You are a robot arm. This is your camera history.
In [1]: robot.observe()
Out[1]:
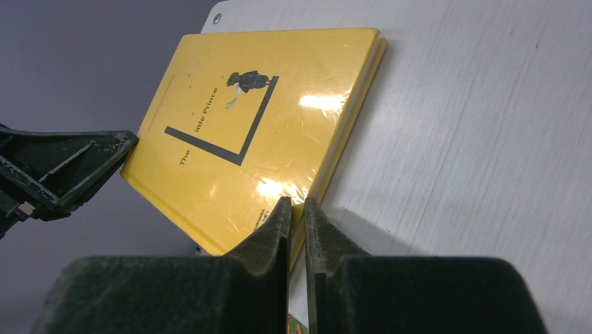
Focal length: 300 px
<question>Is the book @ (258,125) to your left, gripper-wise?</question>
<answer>Yes</answer>
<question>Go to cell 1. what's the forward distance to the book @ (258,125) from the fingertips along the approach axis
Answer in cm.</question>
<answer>4.9 centimetres</answer>
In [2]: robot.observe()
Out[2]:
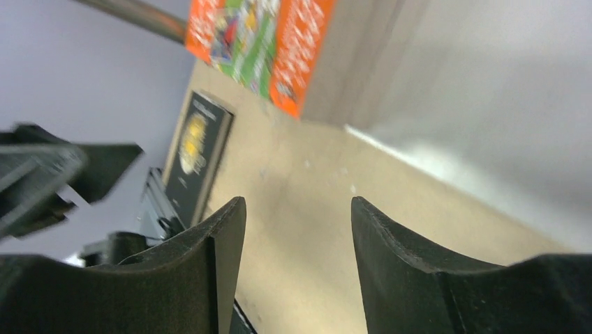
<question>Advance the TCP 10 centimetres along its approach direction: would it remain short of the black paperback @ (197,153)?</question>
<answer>Yes</answer>
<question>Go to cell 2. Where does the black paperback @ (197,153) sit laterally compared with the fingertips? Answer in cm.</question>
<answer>Left 18.0 centimetres</answer>
